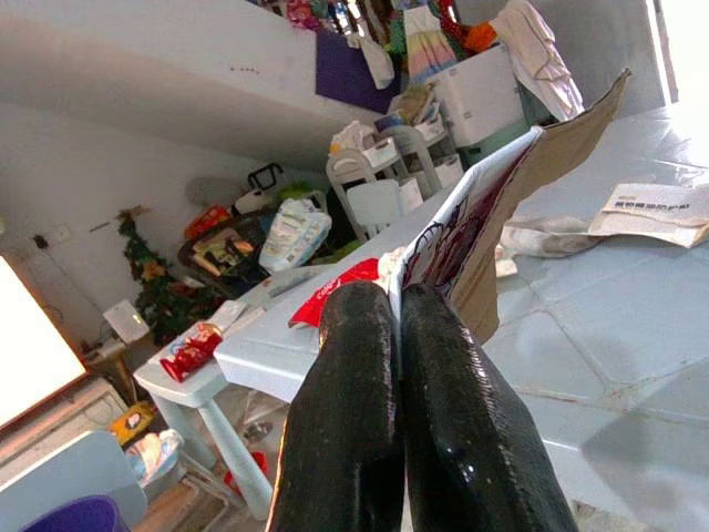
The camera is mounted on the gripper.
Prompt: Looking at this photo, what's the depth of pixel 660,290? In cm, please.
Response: roughly 31.1 cm

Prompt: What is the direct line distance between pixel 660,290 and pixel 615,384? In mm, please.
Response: roughly 102 mm

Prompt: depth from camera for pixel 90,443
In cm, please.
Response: roughly 80.9 cm

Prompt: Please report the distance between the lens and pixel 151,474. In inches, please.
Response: roughly 44.9 in

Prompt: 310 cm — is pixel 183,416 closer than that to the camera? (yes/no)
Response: yes

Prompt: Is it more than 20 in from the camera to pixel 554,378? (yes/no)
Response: no

